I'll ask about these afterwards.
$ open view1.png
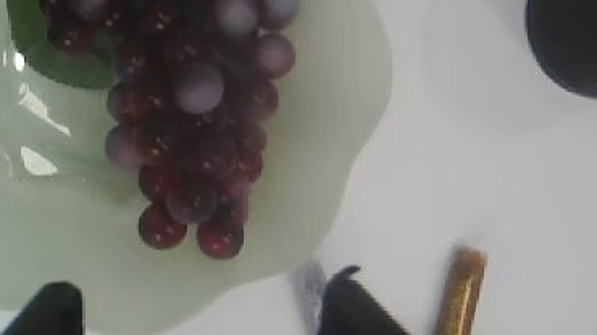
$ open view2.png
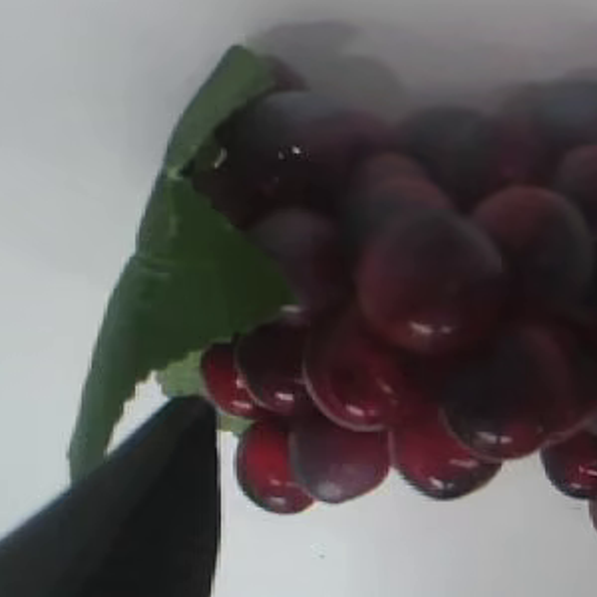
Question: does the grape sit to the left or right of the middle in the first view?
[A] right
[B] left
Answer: [B]

